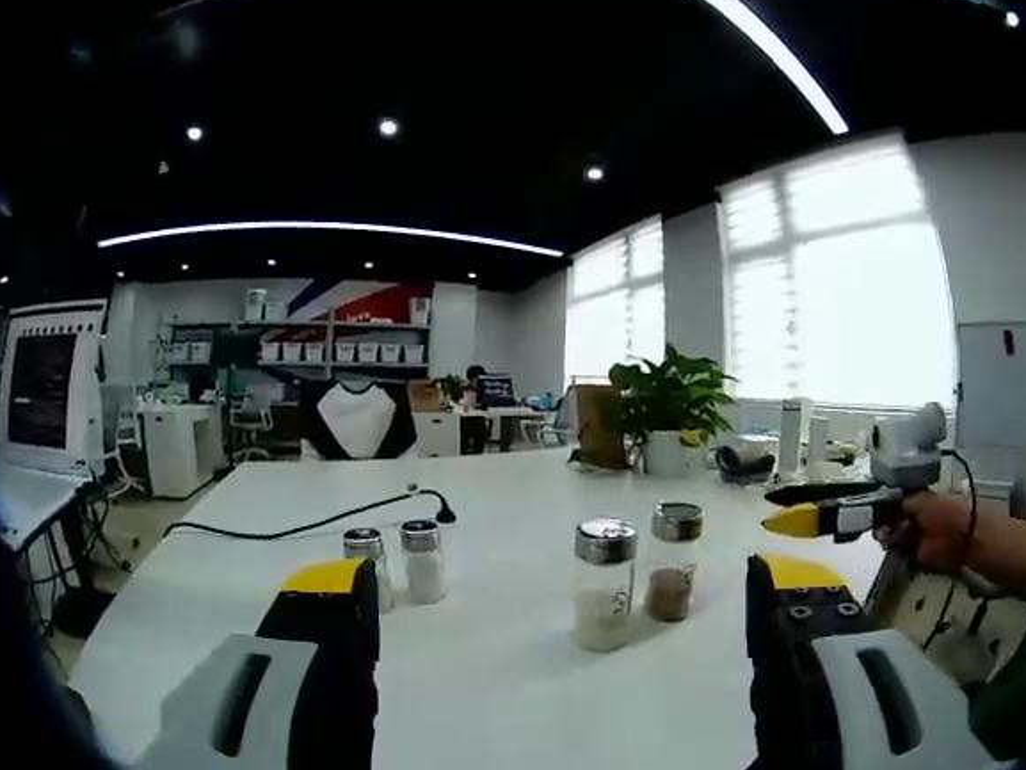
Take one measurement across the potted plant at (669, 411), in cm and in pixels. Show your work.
Actual size ~ 30.8 cm
Opposite edges: (623, 430), (724, 390)
Size in the image = sqrt((724 - 623)**2 + (430 - 390)**2) = 109 px
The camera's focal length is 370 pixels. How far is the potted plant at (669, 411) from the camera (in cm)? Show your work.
Depth = focal length * actual size / size in the image = 370 * 30.8 / 109 = 104.6 cm
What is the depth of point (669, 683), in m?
0.235
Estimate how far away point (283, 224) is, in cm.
262.8
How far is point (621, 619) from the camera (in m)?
0.290
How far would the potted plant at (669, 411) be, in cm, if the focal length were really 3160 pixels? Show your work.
Depth = focal length * actual size / size in the image = 3160 * 30.8 / 109 = 892.9 cm
